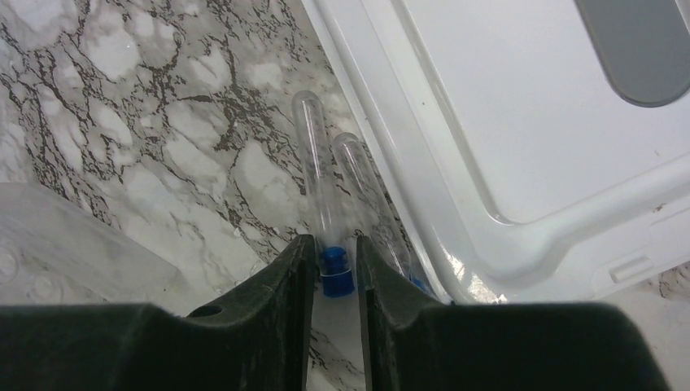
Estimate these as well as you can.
Suppose a coordinate system puts the white lid at a higher x than the blue cap near (336, 273). Toward which image side, left or right, does x increase? right
Which of the blue cap near (336, 273) or the white lid sits with a smaller gap to the image's lower border? the blue cap
Leave the rightmost of the two items and take the other. Which one gets taken, the blue cap near (336, 273) or the white lid? the blue cap
